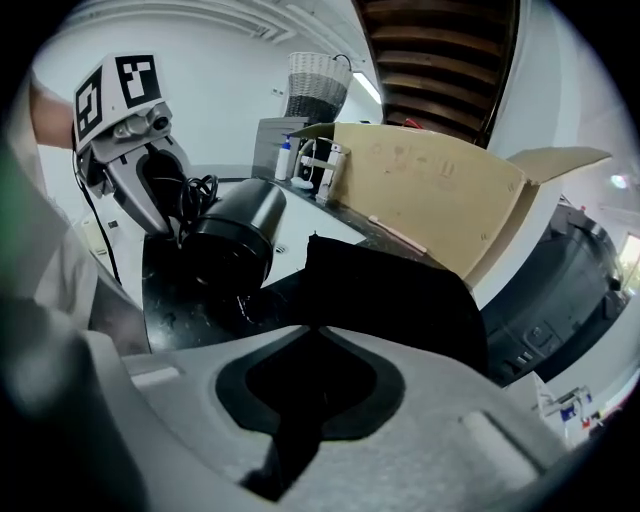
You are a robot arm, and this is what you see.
(1) how far behind the spot at pixel <348, 130>, depth-wise, is the spot at pixel <308, 112>?
Solution: Estimated 29.1 centimetres.
(2) please estimate depth for the spot at pixel <277, 271>
Solution: Looks like 18.2 centimetres.
(3) Please report the distance between the lens and the spot at pixel <367, 125>.
Solution: The camera is 32.2 centimetres from the spot at pixel <367, 125>.
(4) Out of the spot at pixel <304, 225> and the spot at pixel <359, 218>, which one is the farther away?
Solution: The spot at pixel <359, 218> sits farther back.
